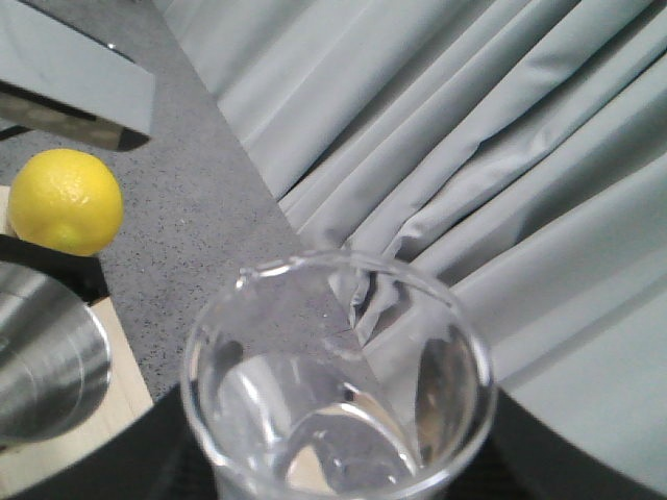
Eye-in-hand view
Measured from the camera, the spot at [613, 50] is 20 inches away.
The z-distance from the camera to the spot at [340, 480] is 4 inches.
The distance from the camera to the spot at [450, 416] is 4 inches.
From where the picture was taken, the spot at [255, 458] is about 4 inches away.
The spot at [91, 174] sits 13 inches from the camera.
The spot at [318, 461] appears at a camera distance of 4 inches.
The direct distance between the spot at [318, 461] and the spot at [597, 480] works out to 2 inches.
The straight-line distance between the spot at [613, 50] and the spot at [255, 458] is 21 inches.
